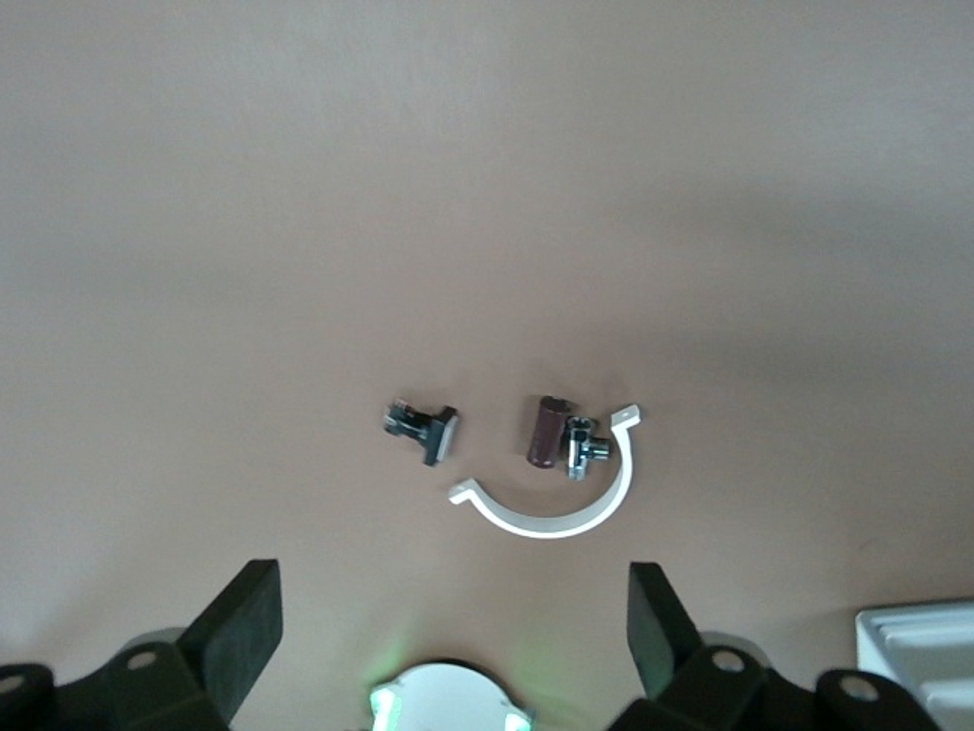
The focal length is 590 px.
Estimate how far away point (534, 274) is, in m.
0.500
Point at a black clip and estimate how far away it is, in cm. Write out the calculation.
Location: (426, 430)
Endpoints: (383, 418), (451, 440)
Apparent span = sqrt((451 - 383)^2 + (440 - 418)^2) = 71 px
True span ≈ 6.7 cm
Distance from the camera = focal length * true span / apparent span = 590 * 6.7 / 71 = 55.7 cm
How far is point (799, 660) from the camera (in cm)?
62.9
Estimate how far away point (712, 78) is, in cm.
42.9
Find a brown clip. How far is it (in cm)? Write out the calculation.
Location: (545, 434)
Endpoints: (541, 468), (557, 400)
Apparent span = sqrt((557 - 541)^2 + (468 - 400)^2) = 70 px
True span ≈ 6.5 cm
Distance from the camera = focal length * true span / apparent span = 590 * 6.5 / 70 = 54.8 cm
